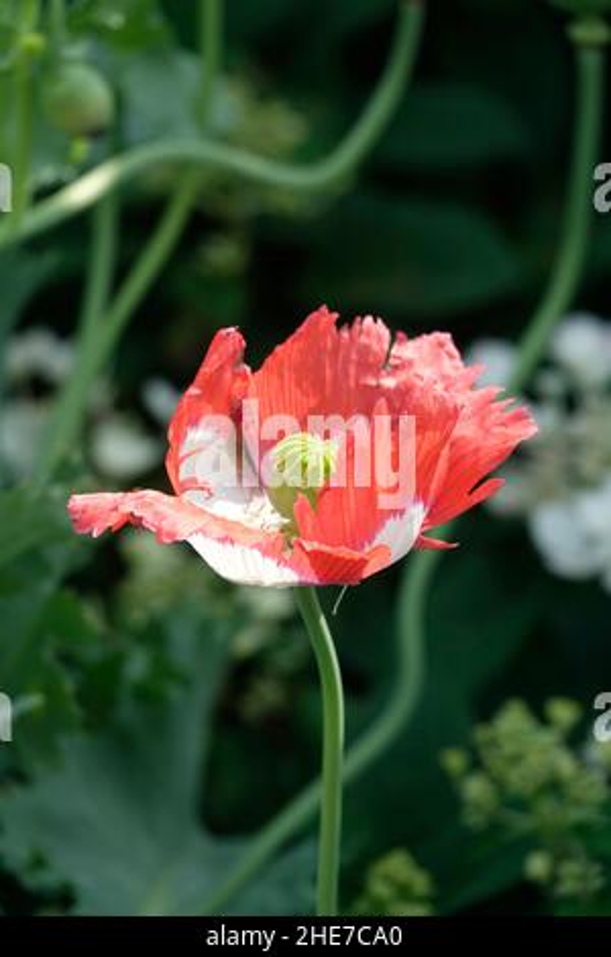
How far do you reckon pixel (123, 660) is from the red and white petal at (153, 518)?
About 253 millimetres, straight-line.
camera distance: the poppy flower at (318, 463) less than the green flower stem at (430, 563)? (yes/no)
Yes.
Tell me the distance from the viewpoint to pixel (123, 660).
866 millimetres, roughly.
